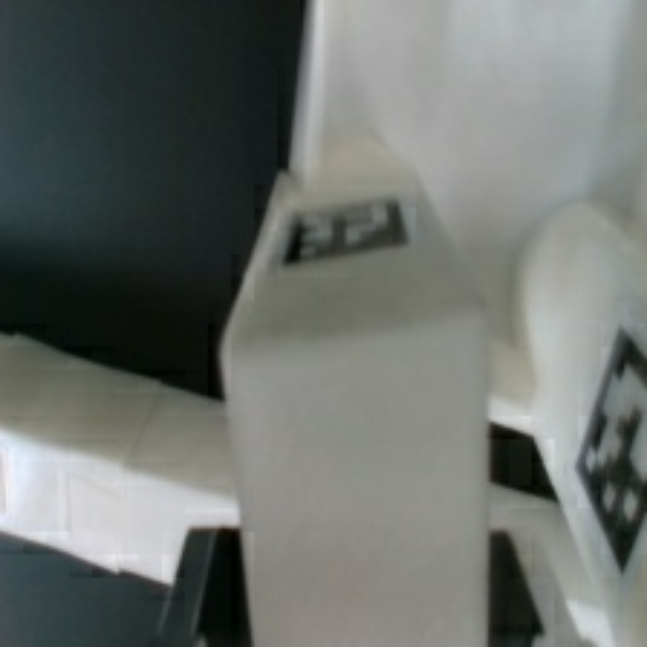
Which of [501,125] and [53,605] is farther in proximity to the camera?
[53,605]

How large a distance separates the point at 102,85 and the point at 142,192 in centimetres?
2.1

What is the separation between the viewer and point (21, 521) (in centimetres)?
13.5

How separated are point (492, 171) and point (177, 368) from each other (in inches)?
4.24

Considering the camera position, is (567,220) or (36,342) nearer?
(567,220)

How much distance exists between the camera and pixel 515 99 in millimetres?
131

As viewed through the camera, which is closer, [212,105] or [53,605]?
[212,105]

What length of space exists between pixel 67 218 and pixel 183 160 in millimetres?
40

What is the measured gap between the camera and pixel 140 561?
0.136 metres

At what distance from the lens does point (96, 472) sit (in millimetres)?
131

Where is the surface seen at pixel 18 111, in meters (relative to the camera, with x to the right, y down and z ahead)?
(-0.095, -0.036, 0.141)

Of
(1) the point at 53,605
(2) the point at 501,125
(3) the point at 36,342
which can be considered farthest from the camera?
(1) the point at 53,605

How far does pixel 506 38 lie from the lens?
0.419 feet

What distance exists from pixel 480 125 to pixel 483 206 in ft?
0.045

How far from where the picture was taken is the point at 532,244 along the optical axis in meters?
0.139

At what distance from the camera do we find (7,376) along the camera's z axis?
0.469 feet

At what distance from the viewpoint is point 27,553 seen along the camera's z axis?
0.175 m

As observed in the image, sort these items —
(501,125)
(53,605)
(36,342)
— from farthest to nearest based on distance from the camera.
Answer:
(53,605) > (36,342) > (501,125)

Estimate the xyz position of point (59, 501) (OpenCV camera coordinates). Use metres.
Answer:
(-0.078, 0.030, 0.133)

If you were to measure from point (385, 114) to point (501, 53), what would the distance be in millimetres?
33

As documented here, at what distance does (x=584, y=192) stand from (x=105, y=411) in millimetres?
150

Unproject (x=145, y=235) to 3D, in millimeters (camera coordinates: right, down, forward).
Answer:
(-59, -15, 147)

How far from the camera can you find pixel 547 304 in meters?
0.120
